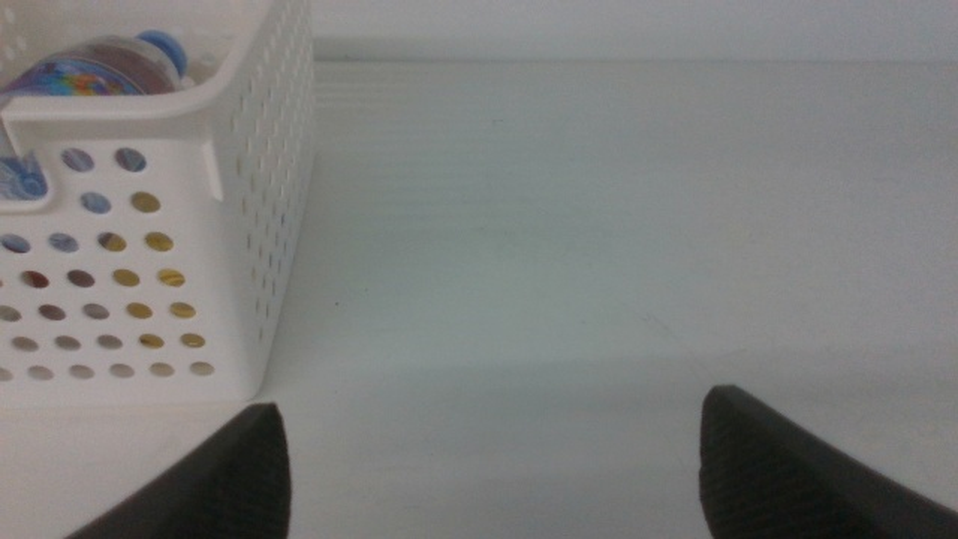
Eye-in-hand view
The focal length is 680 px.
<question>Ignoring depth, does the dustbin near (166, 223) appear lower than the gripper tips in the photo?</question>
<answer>No.</answer>
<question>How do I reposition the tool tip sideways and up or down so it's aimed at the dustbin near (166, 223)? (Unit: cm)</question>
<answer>Left by 10.7 cm and up by 0.2 cm.</answer>
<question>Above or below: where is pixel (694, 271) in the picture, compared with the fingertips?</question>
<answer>Above.</answer>
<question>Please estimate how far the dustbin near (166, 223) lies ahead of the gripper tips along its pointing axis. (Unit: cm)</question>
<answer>Around 11.7 cm.</answer>
